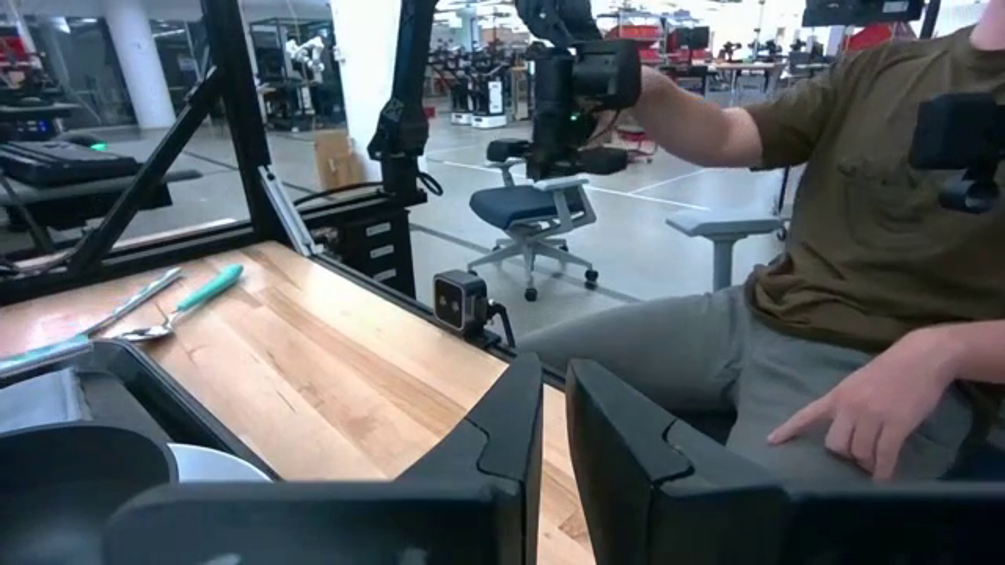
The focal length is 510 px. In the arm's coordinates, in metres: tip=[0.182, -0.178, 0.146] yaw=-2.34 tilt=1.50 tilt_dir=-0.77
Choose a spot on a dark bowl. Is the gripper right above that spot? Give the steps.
Dark bowl: at (82, 465)
Spot straight below the gripper: below the picture
Offset right in the picture ≈ -0.210 m
Offset up in the picture ≈ 0.089 m
Picture right, in the arm's axes = (cos(yaw), sin(yaw)) = (cos(-2.34), sin(-2.34)) = (-0.696, -0.718)
Picture up, in the arm's axes = (-sin(yaw), cos(yaw)) = (0.718, -0.696)
Move = offset right · picture right + offset up · picture up = -0.210 · (-0.696, -0.718) + 0.089 · (0.718, -0.696) = (0.210, 0.089) m
Goal = tip + move = (0.182, -0.178) + (0.210, 0.089) = (0.392, -0.089) m
Length of the move = √(0.210² + 0.089²) = 0.228 m
Lined up (within 0.02 m)? 0.228 ≥ 0.02, so no
